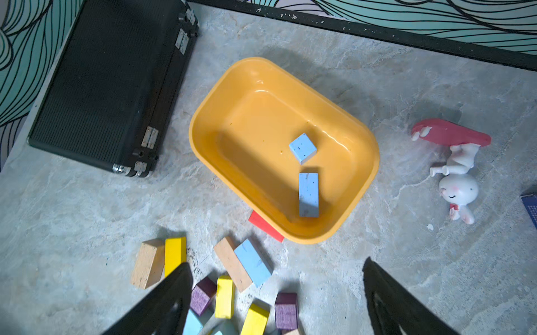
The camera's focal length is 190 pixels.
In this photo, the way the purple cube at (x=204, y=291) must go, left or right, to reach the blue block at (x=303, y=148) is right.
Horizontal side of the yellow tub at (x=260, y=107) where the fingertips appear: right
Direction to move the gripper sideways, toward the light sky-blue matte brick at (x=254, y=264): left.
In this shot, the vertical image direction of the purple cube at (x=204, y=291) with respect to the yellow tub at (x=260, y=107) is down.
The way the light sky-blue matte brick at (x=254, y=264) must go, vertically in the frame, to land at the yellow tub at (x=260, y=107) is up.
